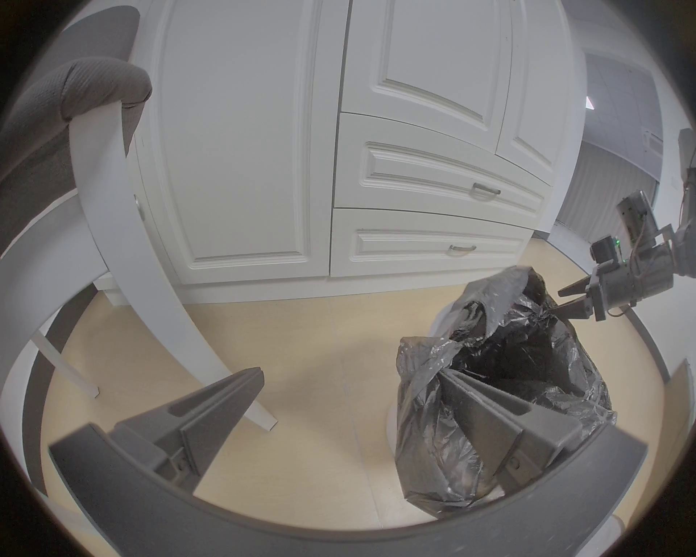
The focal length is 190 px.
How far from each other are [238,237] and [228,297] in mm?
196

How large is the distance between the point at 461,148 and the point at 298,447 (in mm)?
671

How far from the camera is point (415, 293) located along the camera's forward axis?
23.00 inches

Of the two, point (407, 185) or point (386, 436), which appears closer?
point (386, 436)

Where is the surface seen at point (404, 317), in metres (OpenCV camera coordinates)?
(0.159, 0.107, 0.507)

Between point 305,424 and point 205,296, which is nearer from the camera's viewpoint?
point 305,424

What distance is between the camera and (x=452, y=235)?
1.568 ft

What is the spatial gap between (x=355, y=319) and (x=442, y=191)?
383 millimetres

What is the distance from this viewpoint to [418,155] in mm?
327

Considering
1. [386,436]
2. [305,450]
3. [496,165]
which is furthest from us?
[496,165]

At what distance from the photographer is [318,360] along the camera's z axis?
38.8 centimetres

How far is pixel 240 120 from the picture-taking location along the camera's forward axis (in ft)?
0.752

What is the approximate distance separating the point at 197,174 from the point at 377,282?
0.506 meters

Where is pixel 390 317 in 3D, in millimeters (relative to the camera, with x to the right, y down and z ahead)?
(117, 105, 502)

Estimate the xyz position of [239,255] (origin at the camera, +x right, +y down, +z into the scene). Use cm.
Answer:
(-24.6, -5.4, 39.1)

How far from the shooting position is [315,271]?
0.464 meters

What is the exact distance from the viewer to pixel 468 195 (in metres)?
0.404

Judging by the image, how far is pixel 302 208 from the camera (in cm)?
35.8

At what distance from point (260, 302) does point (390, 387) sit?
394 millimetres

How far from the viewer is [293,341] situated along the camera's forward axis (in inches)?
16.43

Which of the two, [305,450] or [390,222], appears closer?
[305,450]

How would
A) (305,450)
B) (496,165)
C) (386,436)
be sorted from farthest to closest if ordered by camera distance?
(496,165)
(386,436)
(305,450)

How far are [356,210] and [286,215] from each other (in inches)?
5.74
